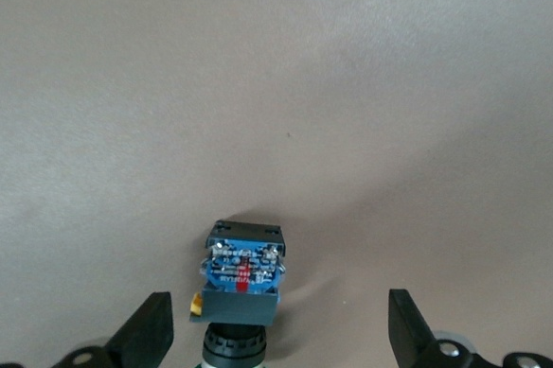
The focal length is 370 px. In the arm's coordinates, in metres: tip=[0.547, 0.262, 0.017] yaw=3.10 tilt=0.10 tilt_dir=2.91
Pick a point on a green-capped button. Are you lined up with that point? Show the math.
Green-capped button: pixel (241, 275)
Where the gripper would land: (282, 298)
Gap right in the image ~ -0.017 m
Gap up in the image ~ 0.011 m
Image right, in the arm's axes = (cos(yaw), sin(yaw)) = (cos(3.10), sin(3.10)) = (-0.999, 0.042)
Image up, in the arm's axes = (-sin(yaw), cos(yaw)) = (-0.042, -0.999)
Move = gap right * image right + gap up * image up = -0.017 * (-0.999, 0.042) + 0.011 * (-0.042, -0.999) = (0.017, -0.012) m
Goal = tip + move = (0.547, 0.262) + (0.017, -0.012) = (0.564, 0.250) m
Distance to move = sqrt(0.017**2 + (-0.012)**2) = 0.021 m
Lined up (within 0.02 m)? 0.021 >= 0.02, so no
